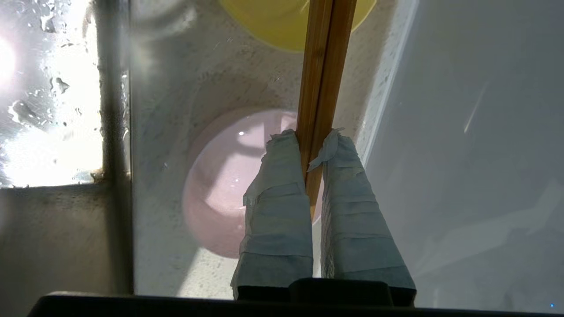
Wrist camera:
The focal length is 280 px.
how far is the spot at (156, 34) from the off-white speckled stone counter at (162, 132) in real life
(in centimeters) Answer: That's roughly 6.4 centimeters.
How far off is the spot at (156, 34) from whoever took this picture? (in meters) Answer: Its depth is about 0.174 meters.
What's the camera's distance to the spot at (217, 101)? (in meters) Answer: Its depth is about 0.208 meters.
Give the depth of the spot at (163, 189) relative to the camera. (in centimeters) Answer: I'd say 21.7 centimeters.
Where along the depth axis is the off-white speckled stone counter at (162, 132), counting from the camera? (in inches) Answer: Its depth is about 7.8 inches.
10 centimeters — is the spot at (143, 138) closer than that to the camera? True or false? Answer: False.
